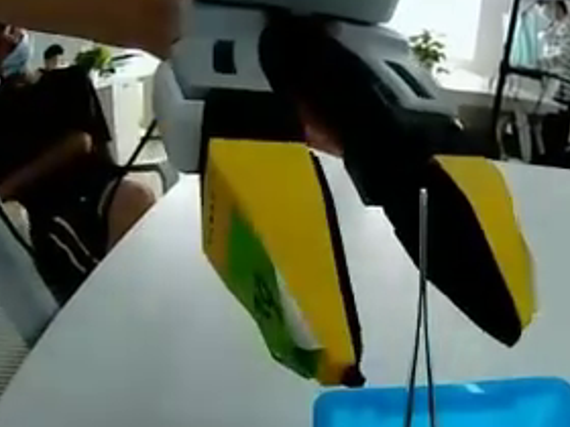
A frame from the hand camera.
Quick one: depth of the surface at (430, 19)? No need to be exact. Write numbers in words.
Three hundred fifty centimetres
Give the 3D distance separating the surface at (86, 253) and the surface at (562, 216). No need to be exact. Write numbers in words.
Ninety-one centimetres
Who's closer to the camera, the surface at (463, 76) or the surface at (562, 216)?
The surface at (562, 216)
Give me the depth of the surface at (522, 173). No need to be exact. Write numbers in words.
Sixty-three centimetres
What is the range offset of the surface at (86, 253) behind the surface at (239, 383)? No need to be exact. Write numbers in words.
Sixty-four centimetres
